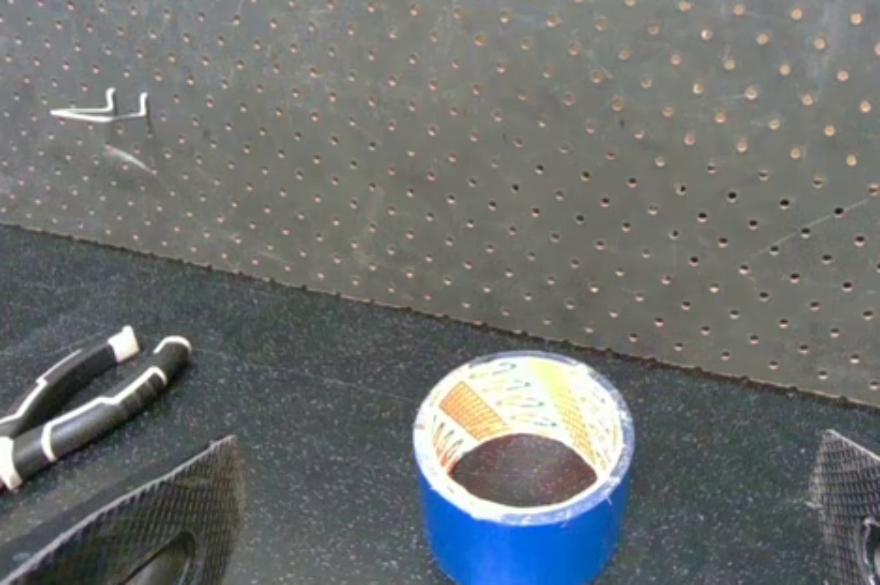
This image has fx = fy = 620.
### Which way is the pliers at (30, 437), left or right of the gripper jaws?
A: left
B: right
A

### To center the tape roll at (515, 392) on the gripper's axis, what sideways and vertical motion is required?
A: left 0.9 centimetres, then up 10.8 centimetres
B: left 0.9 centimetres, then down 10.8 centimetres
B

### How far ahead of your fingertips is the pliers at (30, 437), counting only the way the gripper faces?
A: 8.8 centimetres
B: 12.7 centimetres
B

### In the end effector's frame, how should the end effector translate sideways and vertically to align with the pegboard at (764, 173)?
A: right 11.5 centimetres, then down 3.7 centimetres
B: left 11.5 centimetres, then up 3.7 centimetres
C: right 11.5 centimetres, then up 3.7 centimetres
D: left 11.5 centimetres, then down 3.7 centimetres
A

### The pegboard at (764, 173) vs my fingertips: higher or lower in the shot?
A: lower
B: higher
B

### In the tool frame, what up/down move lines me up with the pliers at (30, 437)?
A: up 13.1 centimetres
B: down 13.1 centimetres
B

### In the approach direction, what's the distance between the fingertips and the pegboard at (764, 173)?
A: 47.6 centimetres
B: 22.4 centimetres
B

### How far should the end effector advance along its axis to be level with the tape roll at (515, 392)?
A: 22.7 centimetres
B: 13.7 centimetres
B

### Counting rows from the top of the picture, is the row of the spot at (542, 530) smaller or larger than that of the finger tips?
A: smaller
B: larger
B

